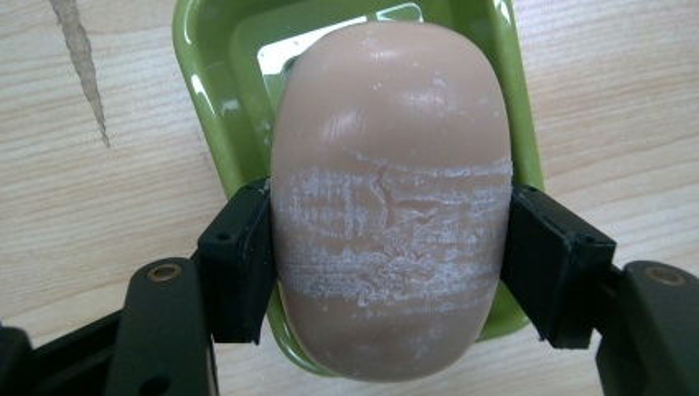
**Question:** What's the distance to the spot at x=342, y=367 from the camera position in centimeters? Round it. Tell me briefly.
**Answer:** Somewhere near 8 cm.

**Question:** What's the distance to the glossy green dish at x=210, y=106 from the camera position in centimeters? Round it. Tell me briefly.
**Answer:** Somewhere near 10 cm.

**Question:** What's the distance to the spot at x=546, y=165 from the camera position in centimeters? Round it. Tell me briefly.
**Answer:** Somewhere near 14 cm.

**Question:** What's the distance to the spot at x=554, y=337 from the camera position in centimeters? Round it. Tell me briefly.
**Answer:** Somewhere near 7 cm.

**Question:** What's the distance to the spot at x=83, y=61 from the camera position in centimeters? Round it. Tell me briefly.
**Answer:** Somewhere near 14 cm.

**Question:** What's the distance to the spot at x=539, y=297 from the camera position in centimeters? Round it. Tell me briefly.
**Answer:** Somewhere near 7 cm.

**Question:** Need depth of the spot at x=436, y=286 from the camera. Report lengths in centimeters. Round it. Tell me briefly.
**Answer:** 7 cm.

